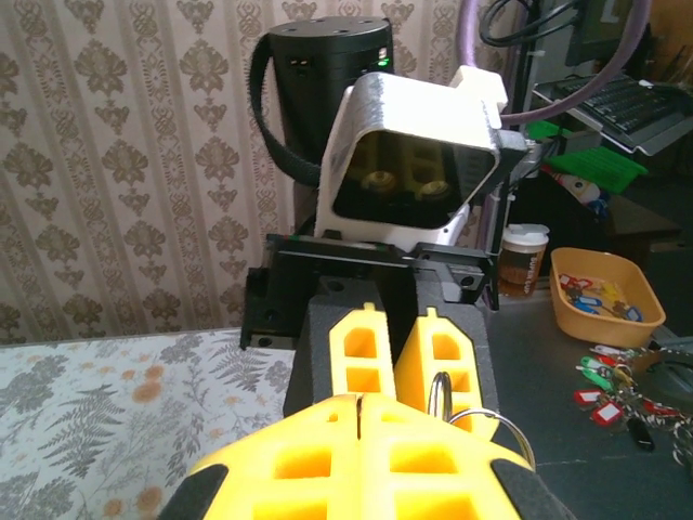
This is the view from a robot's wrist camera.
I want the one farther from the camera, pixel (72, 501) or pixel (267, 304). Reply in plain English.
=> In this photo, of pixel (72, 501) and pixel (267, 304), the more distant one is pixel (72, 501).
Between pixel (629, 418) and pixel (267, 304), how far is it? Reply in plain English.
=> As the crow flies, pixel (267, 304) to pixel (629, 418) is 635 millimeters.
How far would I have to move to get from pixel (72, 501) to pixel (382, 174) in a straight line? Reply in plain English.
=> The direct distance between pixel (72, 501) and pixel (382, 174) works out to 581 millimeters.
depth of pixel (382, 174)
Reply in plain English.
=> Pixel (382, 174) has a depth from the camera of 125 millimeters.
